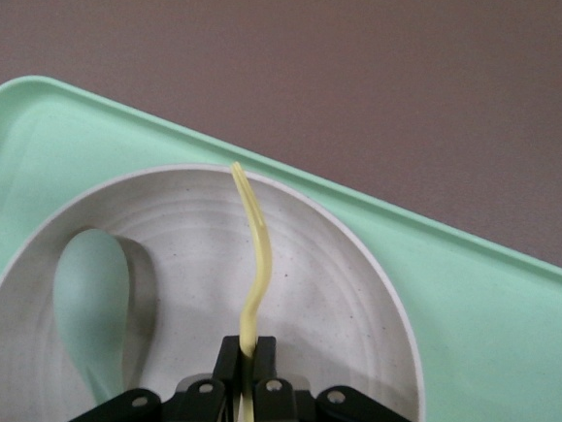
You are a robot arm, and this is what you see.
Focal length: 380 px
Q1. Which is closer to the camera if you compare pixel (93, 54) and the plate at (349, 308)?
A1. The plate at (349, 308).

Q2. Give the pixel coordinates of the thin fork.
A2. (264, 264)

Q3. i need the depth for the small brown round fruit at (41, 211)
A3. No small brown round fruit visible.

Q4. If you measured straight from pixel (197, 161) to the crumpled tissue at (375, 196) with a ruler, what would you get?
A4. Can't see any crumpled tissue.

